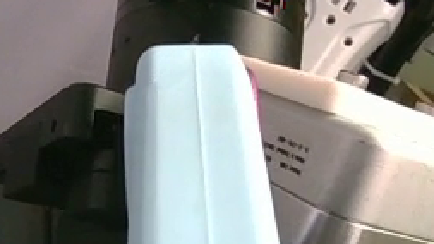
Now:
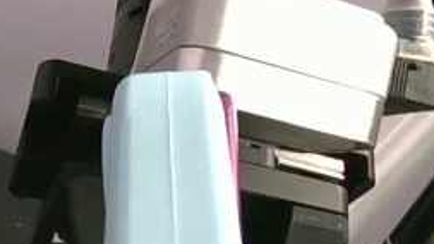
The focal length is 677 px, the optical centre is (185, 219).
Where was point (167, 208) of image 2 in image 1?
moved
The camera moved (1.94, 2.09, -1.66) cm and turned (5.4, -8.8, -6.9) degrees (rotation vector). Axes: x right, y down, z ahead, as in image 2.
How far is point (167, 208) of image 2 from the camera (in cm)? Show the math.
Same point in image 1: it moved, so can't triangulate
Estimated depth: about 8.3 cm
